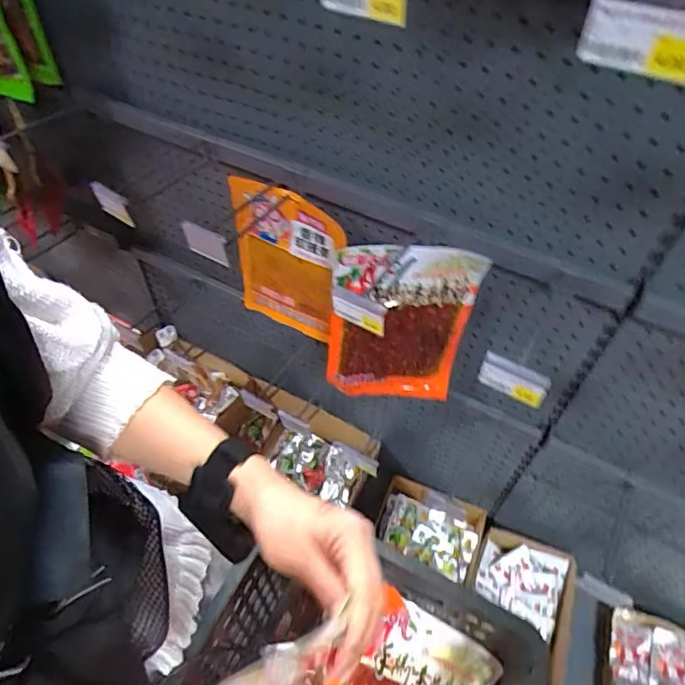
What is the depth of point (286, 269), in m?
0.80
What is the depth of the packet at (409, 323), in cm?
73.7
